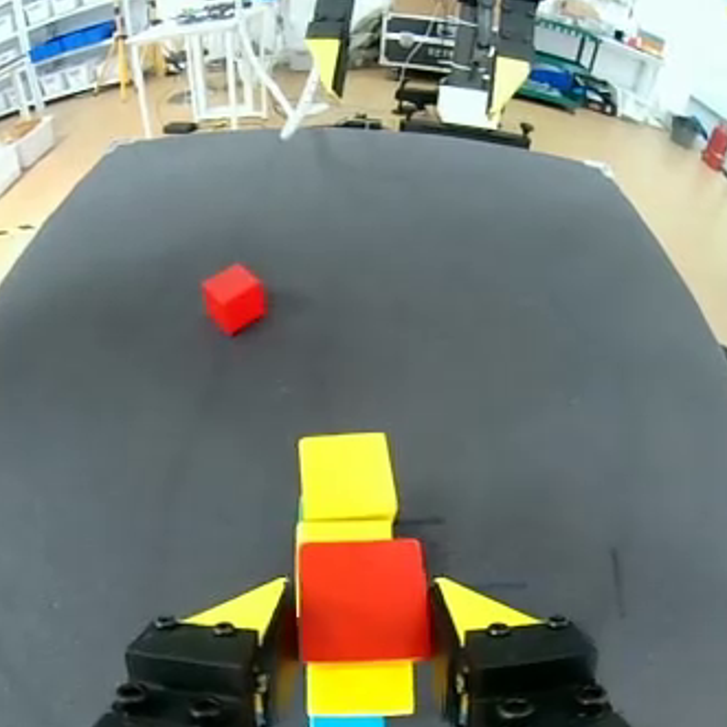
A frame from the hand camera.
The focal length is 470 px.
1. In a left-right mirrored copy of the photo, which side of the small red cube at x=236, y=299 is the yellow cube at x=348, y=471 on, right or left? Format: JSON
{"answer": "left"}
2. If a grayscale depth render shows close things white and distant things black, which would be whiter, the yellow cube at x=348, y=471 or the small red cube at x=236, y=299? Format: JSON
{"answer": "the yellow cube"}
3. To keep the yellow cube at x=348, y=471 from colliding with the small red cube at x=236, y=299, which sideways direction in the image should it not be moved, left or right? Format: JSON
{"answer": "left"}
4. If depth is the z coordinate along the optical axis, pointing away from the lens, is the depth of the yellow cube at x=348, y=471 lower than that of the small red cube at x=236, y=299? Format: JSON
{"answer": "yes"}
